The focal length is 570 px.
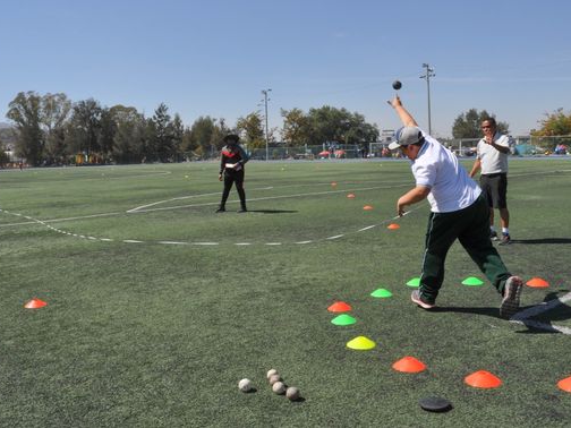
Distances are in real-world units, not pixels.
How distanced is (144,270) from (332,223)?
5236 mm

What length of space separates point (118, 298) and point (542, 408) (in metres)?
4.62

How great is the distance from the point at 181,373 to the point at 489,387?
2231 millimetres

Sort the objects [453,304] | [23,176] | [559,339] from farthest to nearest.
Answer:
[23,176], [453,304], [559,339]

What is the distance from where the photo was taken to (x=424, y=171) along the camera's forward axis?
5458mm

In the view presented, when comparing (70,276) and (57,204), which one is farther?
(57,204)

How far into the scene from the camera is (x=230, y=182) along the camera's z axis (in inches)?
596

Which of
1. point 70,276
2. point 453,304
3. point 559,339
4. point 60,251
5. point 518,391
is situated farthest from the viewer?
point 60,251

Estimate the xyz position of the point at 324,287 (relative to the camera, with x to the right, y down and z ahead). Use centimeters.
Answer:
(47, 88, 688)

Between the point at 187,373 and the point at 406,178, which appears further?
the point at 406,178

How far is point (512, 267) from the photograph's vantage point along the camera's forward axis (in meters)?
7.65

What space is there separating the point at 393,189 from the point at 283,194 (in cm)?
406

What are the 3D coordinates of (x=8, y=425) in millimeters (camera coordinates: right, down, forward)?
(-1740, 1327, 3609)

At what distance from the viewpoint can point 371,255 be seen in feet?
28.5

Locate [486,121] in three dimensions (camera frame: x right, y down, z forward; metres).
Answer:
(3.18, -1.46, 9.07)

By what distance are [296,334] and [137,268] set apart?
3.76 meters

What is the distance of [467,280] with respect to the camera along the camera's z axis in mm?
6832

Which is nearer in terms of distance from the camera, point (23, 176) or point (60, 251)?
point (60, 251)

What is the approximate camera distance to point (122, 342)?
509 centimetres

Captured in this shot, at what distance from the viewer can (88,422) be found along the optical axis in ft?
11.9

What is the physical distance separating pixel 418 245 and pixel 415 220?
10.6 ft

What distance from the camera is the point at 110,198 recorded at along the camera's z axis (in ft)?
68.1

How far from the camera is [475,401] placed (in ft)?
12.3
